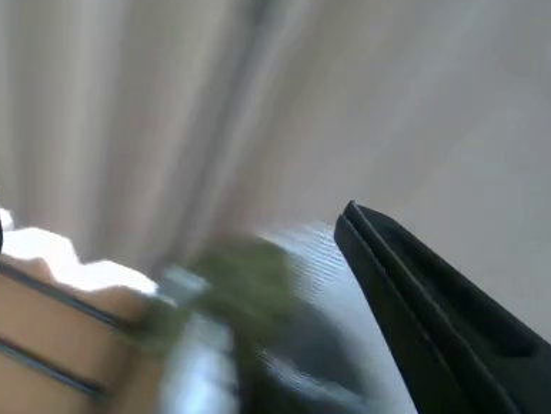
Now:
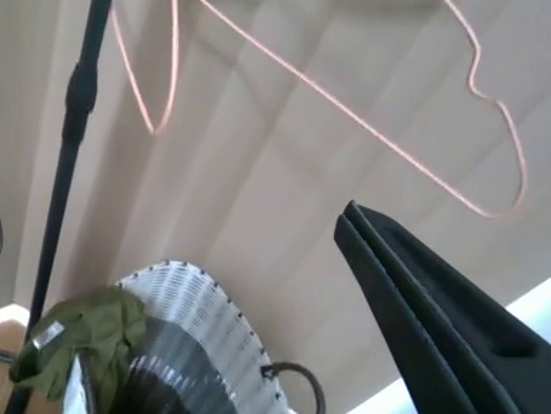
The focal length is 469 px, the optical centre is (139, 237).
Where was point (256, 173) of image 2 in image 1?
[471, 114]
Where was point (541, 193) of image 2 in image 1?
out of view
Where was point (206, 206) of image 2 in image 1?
[385, 158]
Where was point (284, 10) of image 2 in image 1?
out of view
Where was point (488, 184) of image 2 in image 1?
out of view
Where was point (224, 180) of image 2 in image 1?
[421, 123]
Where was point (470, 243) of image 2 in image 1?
out of view
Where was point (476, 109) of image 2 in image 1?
out of view
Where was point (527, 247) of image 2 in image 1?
out of view
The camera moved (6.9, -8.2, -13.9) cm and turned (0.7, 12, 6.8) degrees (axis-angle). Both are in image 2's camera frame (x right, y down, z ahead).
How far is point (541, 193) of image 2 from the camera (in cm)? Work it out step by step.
In image 1: out of view, so can't triangulate
Depth ≈ 68.7 cm
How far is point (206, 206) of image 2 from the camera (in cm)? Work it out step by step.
In image 1: (385, 158)
Lens distortion: small
With the camera's turn undone = (385, 158) rotated by (-0.7, -12, -6.8) degrees = (261, 149)
Disparity in y = 149 − 206 = -57 px
Pixels from centre = 149 − 237 = -88 px
Depth = (focal length × move down − pixels from centre × move ahead) ÷ disparity = (469 × (-8.2) − (-88) × (-13.9)) ÷ (-57) = (-3845.8 − 1223.2) ÷ (-57) = -5069 ÷ (-57) = 88.9 cm
